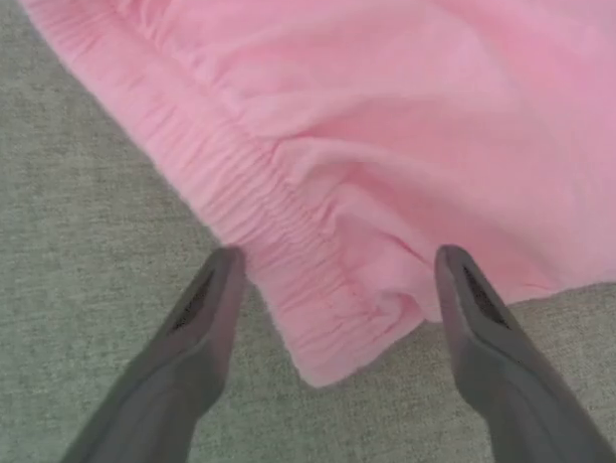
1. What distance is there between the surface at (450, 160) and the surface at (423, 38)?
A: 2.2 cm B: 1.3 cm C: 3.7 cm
C
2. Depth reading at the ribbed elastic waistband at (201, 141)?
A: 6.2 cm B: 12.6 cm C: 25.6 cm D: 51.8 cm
B
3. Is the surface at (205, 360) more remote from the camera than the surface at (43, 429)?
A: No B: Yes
A
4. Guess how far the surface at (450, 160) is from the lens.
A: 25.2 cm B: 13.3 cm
B
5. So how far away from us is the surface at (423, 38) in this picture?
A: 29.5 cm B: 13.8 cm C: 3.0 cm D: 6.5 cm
B
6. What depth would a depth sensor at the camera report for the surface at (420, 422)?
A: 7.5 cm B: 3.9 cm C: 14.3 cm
C
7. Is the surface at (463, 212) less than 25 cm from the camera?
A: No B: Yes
B
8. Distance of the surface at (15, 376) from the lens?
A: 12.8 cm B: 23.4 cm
A
